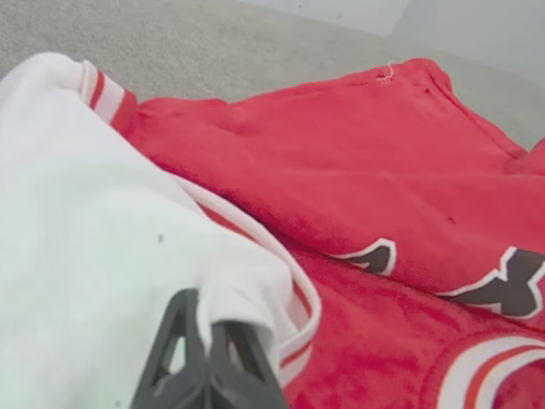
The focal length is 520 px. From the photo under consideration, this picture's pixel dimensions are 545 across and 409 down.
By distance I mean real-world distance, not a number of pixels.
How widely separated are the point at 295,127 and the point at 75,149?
134 millimetres

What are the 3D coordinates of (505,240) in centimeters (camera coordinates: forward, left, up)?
(24.8, -10.5, -1.6)

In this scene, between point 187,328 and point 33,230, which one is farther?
point 33,230

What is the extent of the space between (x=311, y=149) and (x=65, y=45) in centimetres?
12.5

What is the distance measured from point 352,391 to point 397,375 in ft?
0.062

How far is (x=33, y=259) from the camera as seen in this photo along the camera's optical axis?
11.1cm

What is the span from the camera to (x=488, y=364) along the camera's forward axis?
183mm

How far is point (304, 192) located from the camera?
0.635 ft

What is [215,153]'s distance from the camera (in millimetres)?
183

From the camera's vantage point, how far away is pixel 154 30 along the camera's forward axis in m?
0.283

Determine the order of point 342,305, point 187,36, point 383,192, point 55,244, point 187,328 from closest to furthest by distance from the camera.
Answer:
point 187,328
point 55,244
point 342,305
point 383,192
point 187,36

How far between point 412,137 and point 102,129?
195 millimetres

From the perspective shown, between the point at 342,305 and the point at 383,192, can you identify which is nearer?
the point at 342,305

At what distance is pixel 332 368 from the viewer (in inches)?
6.22

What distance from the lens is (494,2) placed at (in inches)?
33.77

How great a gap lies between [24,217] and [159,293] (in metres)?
0.041

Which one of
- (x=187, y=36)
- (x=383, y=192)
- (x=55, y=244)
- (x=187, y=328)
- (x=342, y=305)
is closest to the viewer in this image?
(x=187, y=328)

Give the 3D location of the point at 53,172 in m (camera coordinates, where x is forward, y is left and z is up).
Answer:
(0.121, 0.053, 0.008)

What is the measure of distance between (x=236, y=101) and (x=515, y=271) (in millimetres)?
144

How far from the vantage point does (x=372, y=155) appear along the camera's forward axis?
25.1cm

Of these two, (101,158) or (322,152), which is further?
(322,152)

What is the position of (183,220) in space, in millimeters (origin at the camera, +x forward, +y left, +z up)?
(109, 19, -3)

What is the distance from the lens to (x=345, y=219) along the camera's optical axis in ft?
0.629
